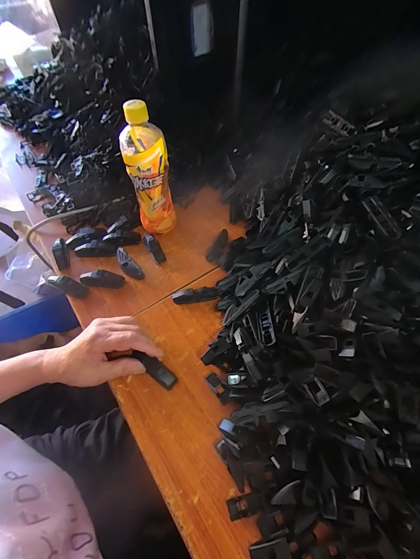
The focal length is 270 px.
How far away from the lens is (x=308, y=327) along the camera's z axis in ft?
1.073

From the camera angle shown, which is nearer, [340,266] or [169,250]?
[340,266]

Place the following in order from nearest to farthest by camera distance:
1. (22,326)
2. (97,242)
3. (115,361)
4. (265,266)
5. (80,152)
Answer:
1. (115,361)
2. (265,266)
3. (97,242)
4. (80,152)
5. (22,326)

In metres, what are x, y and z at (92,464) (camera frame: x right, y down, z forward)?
(-0.222, 0.349, 0.505)

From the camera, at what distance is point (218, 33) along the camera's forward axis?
0.624 metres

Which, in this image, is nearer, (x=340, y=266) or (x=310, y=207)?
(x=340, y=266)

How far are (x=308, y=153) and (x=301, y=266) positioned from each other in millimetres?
247

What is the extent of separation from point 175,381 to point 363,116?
550 mm

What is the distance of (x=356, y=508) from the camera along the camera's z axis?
26.8 cm

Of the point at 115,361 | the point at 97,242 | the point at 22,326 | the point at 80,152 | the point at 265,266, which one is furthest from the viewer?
the point at 22,326

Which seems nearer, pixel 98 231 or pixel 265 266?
pixel 265 266

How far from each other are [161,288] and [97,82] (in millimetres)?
534

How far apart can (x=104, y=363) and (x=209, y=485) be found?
0.188m

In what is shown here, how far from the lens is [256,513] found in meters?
0.282

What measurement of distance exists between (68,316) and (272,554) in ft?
2.350

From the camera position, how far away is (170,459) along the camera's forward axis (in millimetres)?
315

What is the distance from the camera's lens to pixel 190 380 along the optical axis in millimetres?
366

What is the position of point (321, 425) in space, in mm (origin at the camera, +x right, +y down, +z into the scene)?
(121, 159, 290)

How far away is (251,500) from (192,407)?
4.54 inches

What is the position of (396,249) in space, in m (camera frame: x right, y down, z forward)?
(0.246, -0.040, 0.353)

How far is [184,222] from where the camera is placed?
539mm

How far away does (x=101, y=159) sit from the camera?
0.544m

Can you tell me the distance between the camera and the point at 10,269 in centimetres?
83.2
